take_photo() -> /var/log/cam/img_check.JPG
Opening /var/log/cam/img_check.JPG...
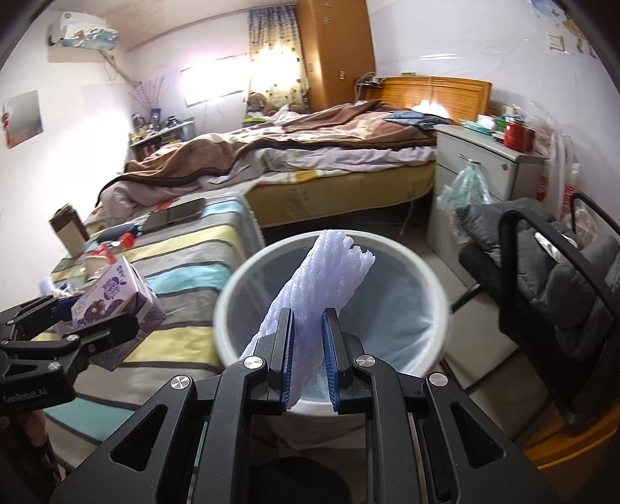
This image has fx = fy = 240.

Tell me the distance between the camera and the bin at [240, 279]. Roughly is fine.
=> 275 mm
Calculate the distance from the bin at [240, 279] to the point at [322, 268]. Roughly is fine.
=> 174 mm
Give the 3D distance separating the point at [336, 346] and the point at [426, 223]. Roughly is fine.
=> 1159 mm
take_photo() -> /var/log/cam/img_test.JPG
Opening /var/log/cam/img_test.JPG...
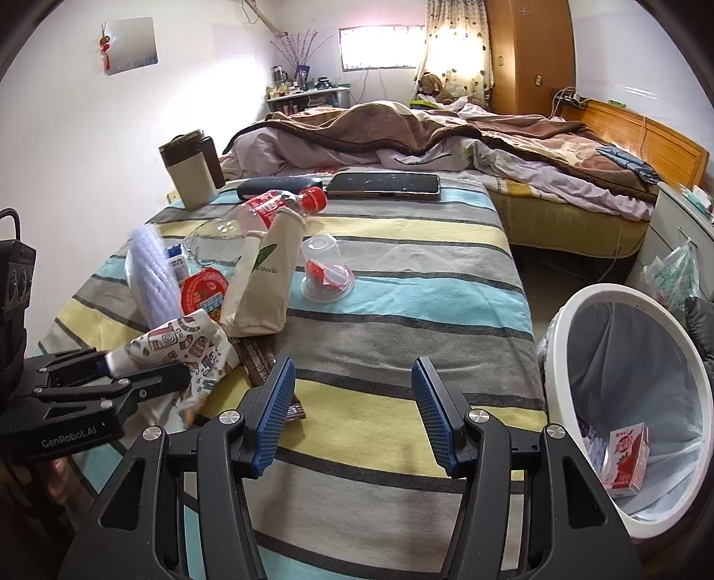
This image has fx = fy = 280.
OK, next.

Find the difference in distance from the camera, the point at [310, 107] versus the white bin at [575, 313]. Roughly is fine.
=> 1969 mm
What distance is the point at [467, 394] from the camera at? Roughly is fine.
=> 139 mm
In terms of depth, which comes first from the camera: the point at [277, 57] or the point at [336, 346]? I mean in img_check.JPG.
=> the point at [336, 346]
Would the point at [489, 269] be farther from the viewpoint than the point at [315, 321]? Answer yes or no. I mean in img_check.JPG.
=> yes
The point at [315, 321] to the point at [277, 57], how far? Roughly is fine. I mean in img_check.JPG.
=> 3027 mm
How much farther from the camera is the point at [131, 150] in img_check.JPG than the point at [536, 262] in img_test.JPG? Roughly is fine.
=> 1037 mm
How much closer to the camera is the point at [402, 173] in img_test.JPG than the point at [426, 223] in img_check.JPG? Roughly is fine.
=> 682 mm
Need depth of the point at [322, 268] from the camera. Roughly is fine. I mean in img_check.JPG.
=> 124 mm
